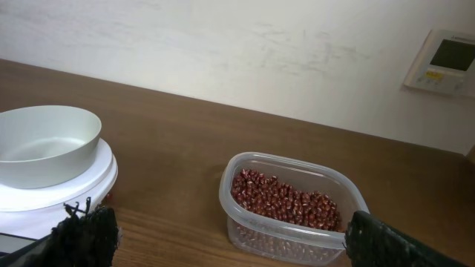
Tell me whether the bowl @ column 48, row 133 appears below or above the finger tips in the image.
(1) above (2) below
1
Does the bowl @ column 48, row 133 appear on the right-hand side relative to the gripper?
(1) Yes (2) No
2
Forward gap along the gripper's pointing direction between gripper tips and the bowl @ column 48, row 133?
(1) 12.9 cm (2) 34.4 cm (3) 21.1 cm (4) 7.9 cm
3
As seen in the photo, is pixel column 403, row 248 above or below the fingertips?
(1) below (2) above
1
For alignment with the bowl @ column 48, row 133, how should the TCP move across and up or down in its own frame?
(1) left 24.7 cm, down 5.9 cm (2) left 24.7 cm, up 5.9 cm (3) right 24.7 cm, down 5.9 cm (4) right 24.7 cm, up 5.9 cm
1
